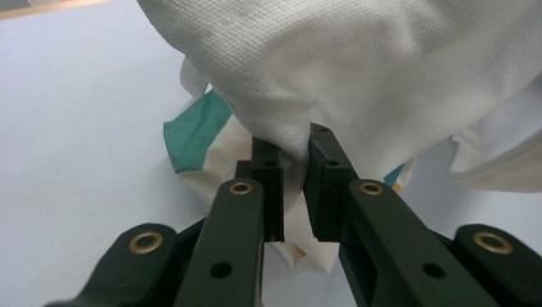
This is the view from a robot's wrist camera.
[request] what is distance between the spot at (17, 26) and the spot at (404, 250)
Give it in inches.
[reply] 16 inches
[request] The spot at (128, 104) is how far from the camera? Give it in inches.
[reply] 10 inches
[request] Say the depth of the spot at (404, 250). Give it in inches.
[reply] 2 inches
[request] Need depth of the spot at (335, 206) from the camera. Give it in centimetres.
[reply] 9 centimetres
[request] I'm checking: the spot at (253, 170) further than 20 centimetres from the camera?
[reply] no
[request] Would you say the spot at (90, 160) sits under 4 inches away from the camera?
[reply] no
